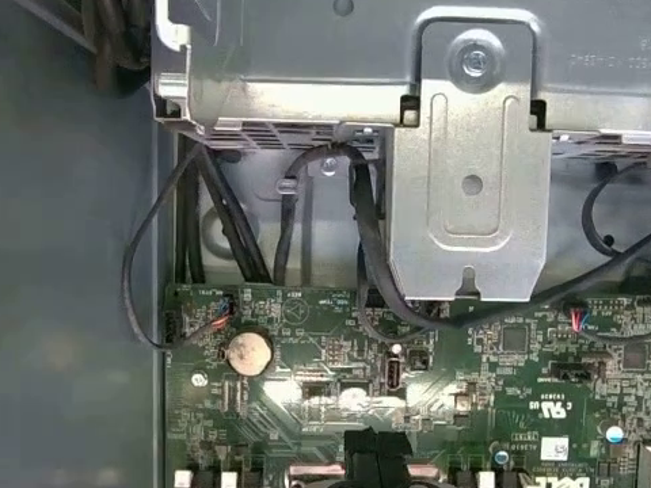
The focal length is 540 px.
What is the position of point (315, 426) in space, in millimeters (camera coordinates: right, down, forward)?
(-5, 87, 255)

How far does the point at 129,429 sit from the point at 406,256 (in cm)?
13.8

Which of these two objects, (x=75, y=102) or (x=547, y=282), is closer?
(x=75, y=102)

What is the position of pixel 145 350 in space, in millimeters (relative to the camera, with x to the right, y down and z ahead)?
(-78, 47, 237)

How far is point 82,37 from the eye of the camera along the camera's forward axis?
0.165 meters

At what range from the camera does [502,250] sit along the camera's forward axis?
0.539ft

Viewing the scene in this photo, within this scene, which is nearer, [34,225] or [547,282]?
[34,225]

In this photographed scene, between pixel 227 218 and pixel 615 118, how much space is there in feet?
0.551

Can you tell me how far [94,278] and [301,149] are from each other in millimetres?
113

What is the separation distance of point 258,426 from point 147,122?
0.147 m

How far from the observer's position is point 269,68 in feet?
0.534

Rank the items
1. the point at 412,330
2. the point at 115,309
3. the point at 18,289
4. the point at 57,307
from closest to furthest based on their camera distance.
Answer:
the point at 18,289
the point at 57,307
the point at 115,309
the point at 412,330

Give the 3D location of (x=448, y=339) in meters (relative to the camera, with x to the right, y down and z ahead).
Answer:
(0.058, 0.045, 0.251)

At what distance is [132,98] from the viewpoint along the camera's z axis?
8.38 inches

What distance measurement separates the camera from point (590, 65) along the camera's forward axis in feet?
0.528

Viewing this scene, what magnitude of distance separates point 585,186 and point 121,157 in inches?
8.35

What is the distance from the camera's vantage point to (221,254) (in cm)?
26.6

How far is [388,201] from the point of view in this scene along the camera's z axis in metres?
0.169

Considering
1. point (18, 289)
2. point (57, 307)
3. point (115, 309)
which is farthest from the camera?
point (115, 309)

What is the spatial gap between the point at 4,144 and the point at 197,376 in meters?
0.152

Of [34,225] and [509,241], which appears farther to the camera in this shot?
[509,241]

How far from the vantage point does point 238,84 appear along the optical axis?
6.48 inches

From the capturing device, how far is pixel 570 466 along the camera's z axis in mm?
254
